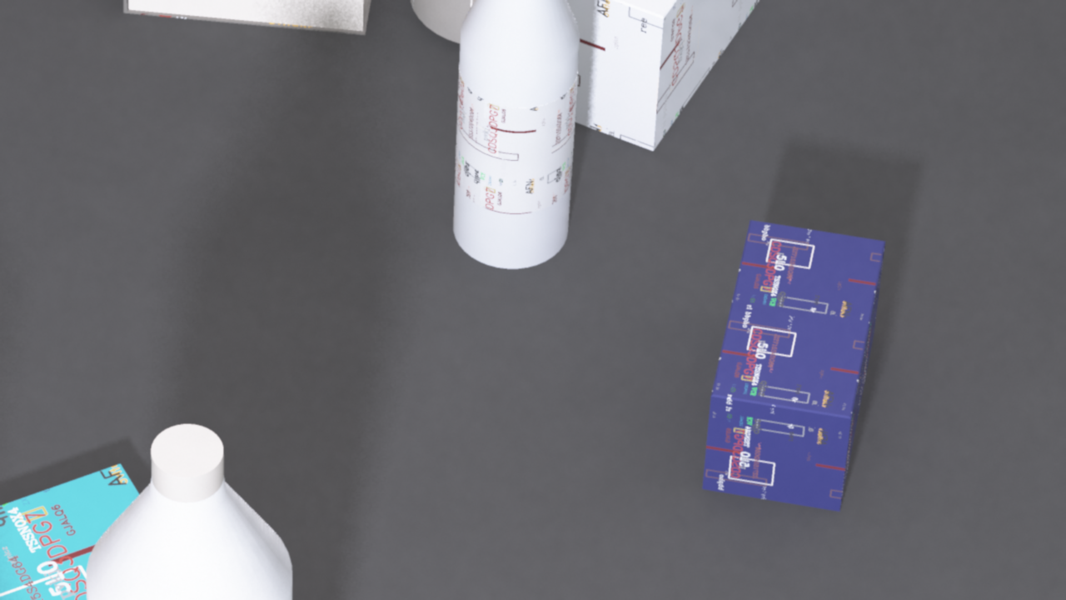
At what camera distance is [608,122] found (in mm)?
2662

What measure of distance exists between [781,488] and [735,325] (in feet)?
0.276

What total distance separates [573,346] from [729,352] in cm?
12.2

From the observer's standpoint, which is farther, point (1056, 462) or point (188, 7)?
point (188, 7)

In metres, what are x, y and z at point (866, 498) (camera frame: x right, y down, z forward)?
(0.166, 0.099, 2.494)

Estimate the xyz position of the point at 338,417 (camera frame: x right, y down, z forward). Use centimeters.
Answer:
(-9.8, 5.9, 251.8)

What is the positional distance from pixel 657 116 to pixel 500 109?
0.152 metres

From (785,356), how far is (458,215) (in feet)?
0.724

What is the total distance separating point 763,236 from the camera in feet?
8.273

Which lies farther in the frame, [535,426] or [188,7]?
[188,7]

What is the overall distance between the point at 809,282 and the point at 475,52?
7.96 inches

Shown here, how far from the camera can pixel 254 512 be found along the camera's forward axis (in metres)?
2.127

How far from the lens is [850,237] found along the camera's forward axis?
8.279ft

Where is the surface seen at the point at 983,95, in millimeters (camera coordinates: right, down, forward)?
(243, -110, 2701)

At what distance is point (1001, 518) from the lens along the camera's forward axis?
2.488 meters

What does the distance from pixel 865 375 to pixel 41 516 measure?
16.90 inches

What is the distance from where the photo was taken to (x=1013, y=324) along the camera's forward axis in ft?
8.470

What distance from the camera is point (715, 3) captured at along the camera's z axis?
267.0cm

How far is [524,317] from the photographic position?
257.2 centimetres

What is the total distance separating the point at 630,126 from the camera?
2.656 m
